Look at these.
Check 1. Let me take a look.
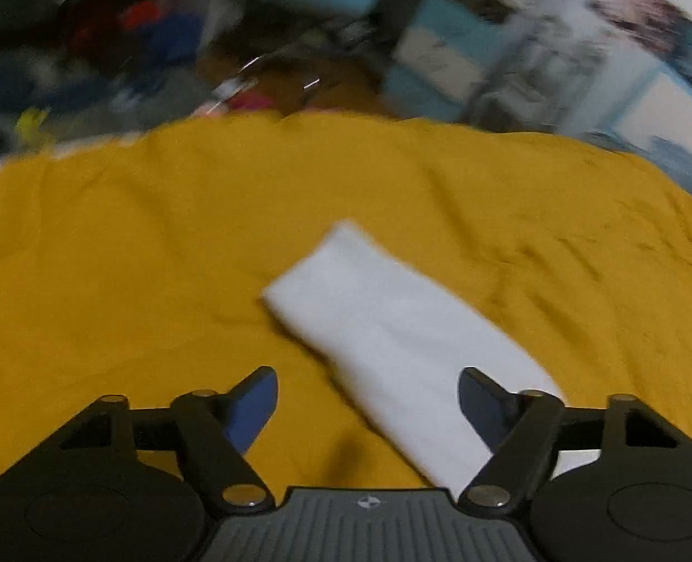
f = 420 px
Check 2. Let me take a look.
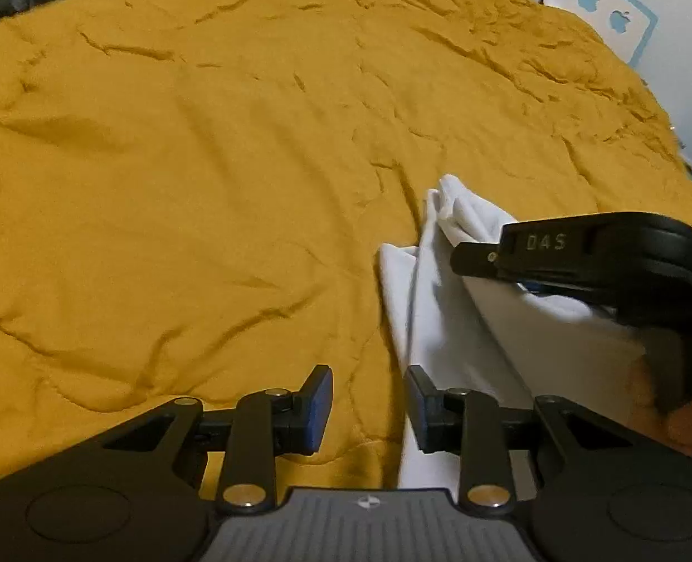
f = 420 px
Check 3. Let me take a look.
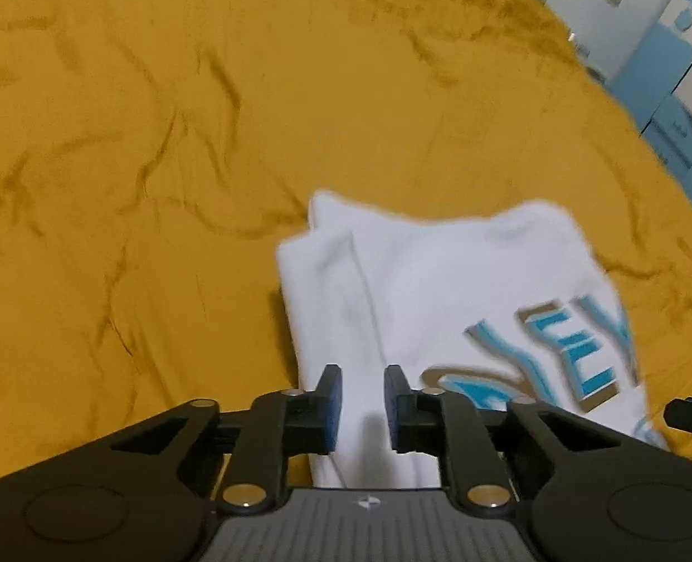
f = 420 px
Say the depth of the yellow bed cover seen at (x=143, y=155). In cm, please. Depth: 27.9 centimeters.
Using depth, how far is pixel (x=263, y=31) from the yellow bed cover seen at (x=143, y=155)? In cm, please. I'd say 31.9 centimeters.
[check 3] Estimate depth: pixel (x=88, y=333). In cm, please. Maybe 17.4 centimeters.
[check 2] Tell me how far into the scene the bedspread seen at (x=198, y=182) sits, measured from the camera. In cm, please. It's about 26.8 centimeters away.
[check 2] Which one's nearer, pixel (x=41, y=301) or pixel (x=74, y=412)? Pixel (x=74, y=412) is nearer.
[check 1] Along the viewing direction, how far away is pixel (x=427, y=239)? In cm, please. Estimated at 33.0 centimeters.
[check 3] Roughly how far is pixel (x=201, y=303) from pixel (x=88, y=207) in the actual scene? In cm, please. Roughly 11.1 centimeters in a straight line.
